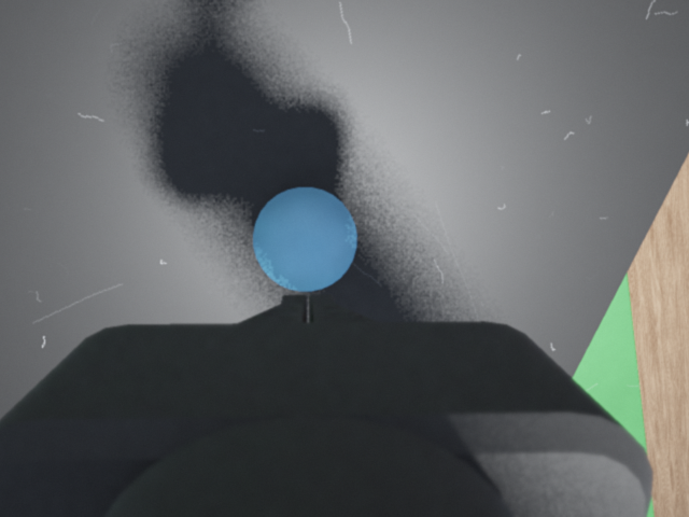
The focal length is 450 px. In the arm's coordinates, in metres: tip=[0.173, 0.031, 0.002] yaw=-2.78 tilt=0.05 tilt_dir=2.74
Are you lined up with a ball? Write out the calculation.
Ball: pixel (305, 239)
Spot straight below the gripper: (301, 246)
Gap right in the image ≈ 0.002 m
Gap up in the image ≈ 0.003 m
Image right, in the arm's axes = (cos(yaw), sin(yaw)) = (cos(-2.78), sin(-2.78)) = (-0.935, -0.354)
Image up, in the arm's axes = (-sin(yaw), cos(yaw)) = (0.354, -0.935)
Move = gap right × image right + gap up × image up = 0.002 × (-0.935, -0.354) + 0.003 × (0.354, -0.935) = (-0.001, -0.004) m
Target = tip + move = (0.173, 0.031) + (-0.001, -0.004) = (0.172, 0.027) m
Length of the move = √((-0.001)² + (-0.004)²) = 0.004 m
Lined up (within 0.02 m)? 0.004 < 0.02, so yes
